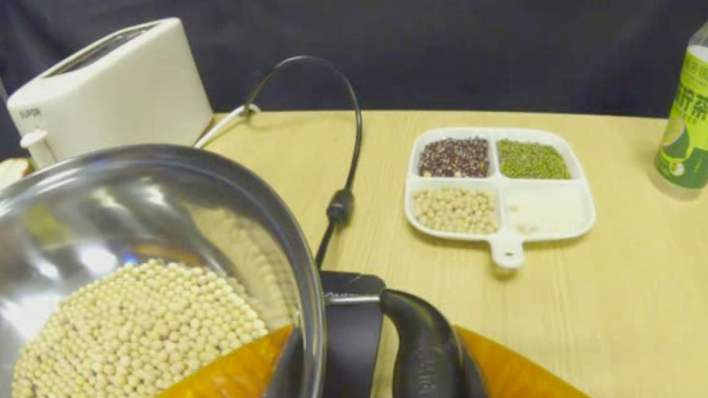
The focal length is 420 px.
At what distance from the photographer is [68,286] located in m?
0.230

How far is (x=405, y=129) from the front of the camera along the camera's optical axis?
0.448 m

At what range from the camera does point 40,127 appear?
262mm

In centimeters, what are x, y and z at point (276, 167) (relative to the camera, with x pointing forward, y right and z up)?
(41.4, -7.9, 3.6)

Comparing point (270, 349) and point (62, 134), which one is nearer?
point (270, 349)

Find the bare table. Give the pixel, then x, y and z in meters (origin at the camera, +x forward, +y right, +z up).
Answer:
[672,321], at (0.213, 0.221, -0.102)

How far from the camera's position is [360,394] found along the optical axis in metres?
0.175

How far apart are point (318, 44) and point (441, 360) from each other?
20.76 inches

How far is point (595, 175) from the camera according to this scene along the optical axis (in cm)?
35.1

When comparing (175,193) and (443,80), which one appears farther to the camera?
(443,80)

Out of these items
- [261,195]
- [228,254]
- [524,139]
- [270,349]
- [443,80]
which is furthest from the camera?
[443,80]

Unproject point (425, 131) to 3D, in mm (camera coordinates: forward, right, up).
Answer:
(437, 78, 83)

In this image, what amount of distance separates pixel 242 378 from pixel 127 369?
12.2cm

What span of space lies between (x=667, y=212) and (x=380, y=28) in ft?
1.421

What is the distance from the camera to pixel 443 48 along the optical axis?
520 mm

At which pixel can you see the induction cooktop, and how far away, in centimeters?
(346, 372), 18.4 centimeters

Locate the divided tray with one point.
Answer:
(499, 190)

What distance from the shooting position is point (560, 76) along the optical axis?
0.514 meters

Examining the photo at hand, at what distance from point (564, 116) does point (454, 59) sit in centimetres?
18.0

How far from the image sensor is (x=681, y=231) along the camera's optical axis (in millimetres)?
274
